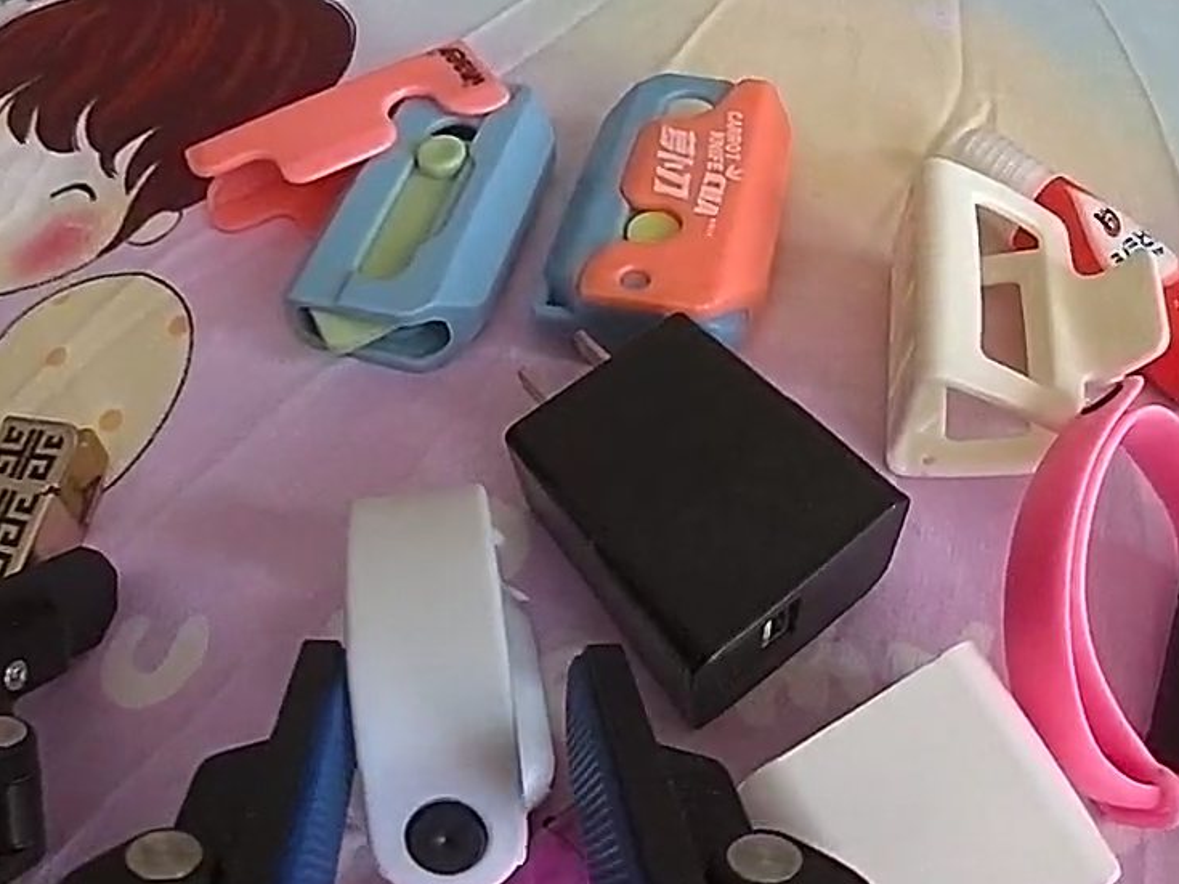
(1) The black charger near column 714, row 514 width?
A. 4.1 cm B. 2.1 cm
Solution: A
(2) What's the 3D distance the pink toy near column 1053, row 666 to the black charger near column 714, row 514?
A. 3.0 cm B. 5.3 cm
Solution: B
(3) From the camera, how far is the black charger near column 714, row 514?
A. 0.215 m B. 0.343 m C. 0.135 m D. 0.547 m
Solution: C
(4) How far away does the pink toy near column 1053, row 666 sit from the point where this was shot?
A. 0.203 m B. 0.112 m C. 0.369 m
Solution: B
